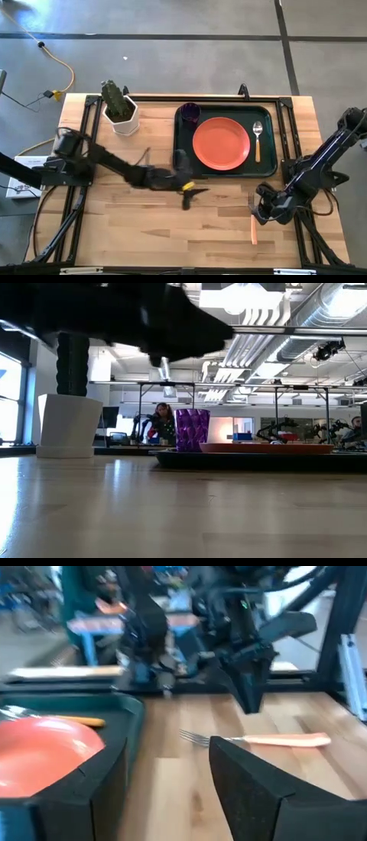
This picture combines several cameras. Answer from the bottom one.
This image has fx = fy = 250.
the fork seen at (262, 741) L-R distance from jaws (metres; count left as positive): -0.16
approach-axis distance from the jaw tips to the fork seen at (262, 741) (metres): 0.23
